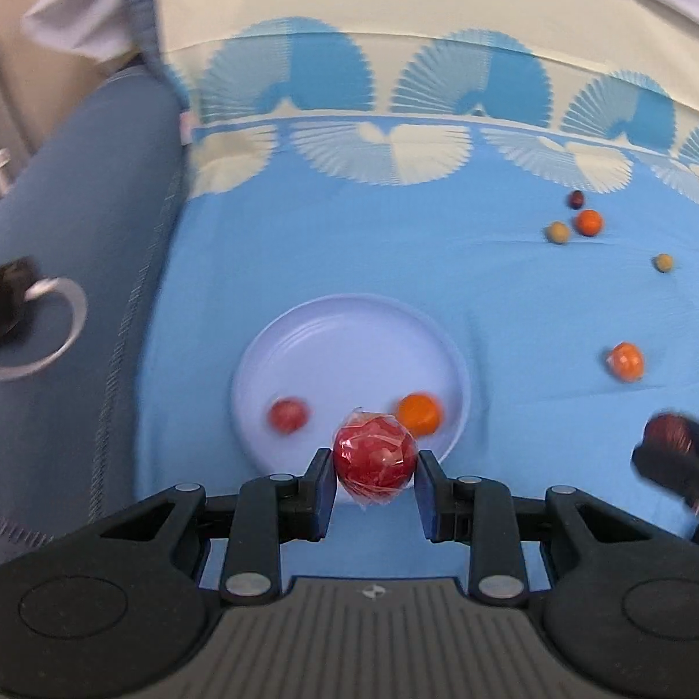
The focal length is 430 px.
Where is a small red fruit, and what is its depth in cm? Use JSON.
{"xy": [287, 415], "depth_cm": 34.0}
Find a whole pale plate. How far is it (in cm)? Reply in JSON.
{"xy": [333, 339], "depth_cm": 40.1}
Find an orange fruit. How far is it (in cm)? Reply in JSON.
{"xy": [419, 413], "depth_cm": 34.0}
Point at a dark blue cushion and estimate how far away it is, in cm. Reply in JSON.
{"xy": [73, 212], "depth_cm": 31.2}
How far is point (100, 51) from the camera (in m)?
0.436
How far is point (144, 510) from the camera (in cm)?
8.1
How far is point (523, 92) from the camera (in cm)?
57.1
